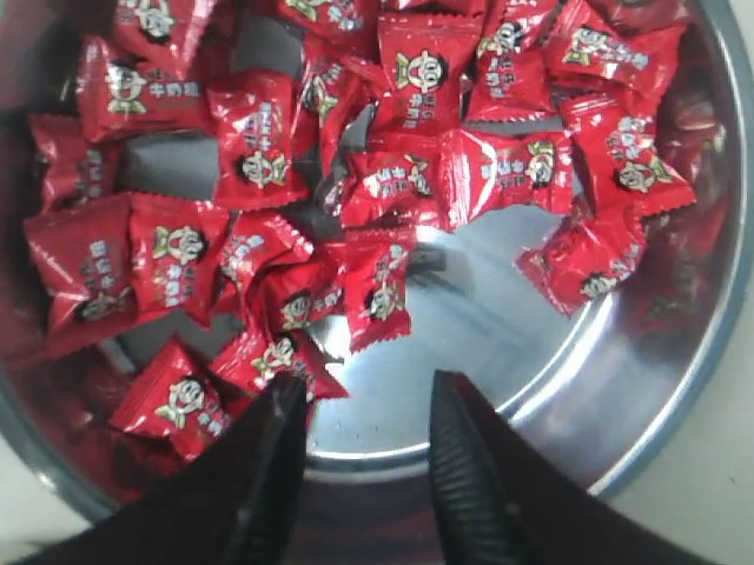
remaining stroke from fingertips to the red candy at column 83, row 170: 6.8 centimeters
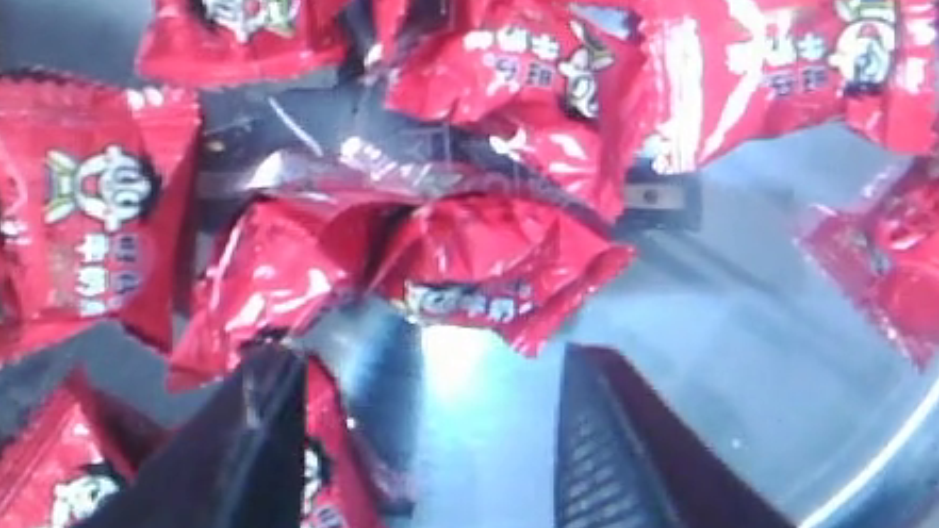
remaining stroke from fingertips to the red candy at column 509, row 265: 3.6 centimeters
